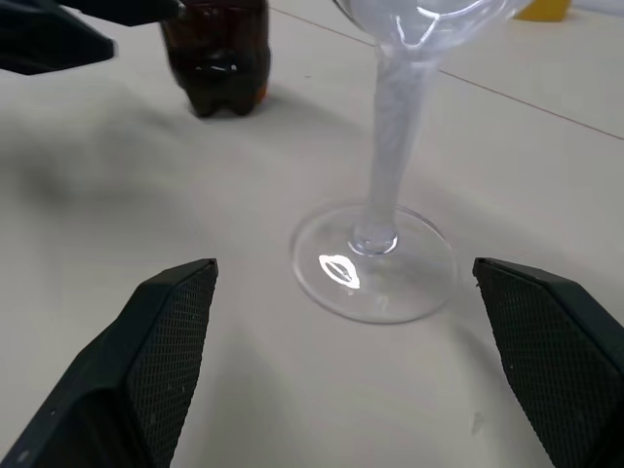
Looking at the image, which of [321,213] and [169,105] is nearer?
[321,213]

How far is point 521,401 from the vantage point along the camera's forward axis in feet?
0.261

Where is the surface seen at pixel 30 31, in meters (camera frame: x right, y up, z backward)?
(-0.098, 0.072, -0.131)

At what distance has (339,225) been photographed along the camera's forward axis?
0.186m

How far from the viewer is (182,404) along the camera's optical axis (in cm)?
7.5

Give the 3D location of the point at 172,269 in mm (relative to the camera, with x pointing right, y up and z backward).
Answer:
(-32, -7, -89)

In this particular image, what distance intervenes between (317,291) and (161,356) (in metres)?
0.095

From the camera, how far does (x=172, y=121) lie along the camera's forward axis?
0.882 feet

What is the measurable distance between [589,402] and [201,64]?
0.817 ft

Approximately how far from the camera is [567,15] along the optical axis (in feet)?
1.738

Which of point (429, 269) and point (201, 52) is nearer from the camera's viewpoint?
point (429, 269)

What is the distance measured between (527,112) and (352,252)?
0.721 feet

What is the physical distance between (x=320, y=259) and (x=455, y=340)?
0.207ft

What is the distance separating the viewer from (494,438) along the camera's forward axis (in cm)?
11.3

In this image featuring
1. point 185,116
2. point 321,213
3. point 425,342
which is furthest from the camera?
point 185,116

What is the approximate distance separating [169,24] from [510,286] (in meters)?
0.234

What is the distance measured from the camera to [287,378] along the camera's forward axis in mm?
121

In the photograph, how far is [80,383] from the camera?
2.18 inches

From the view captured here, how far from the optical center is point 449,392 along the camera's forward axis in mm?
125

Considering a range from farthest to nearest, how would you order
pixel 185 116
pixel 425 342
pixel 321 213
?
pixel 185 116, pixel 321 213, pixel 425 342

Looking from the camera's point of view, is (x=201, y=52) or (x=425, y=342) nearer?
(x=425, y=342)

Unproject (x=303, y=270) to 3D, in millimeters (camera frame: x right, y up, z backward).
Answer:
(-3, -14, -164)
